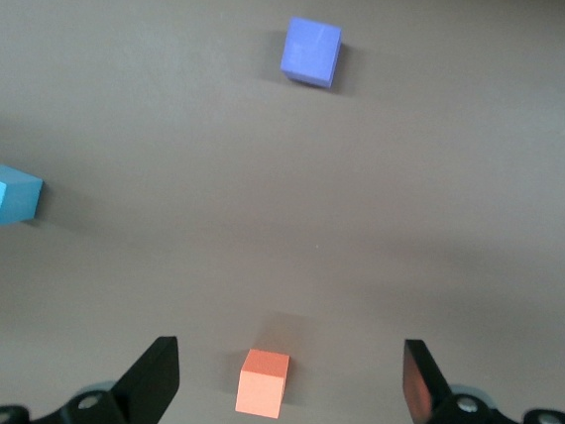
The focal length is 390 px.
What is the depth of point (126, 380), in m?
0.118
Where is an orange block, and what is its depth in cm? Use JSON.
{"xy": [263, 384], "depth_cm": 51.9}
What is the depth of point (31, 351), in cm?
58.8
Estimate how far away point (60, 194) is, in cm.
54.5
